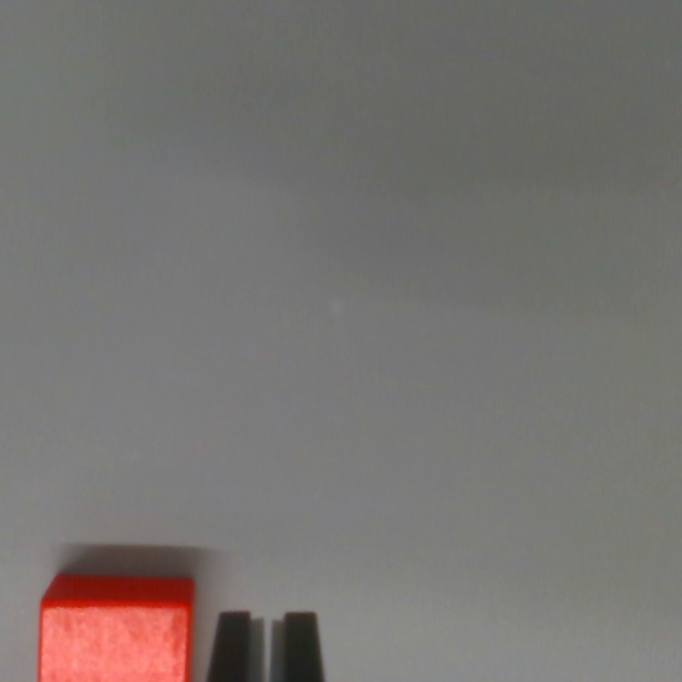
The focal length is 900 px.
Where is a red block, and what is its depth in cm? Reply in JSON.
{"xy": [108, 629], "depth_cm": 26.8}
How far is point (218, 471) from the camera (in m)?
0.286
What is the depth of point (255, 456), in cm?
28.6
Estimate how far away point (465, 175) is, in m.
0.279
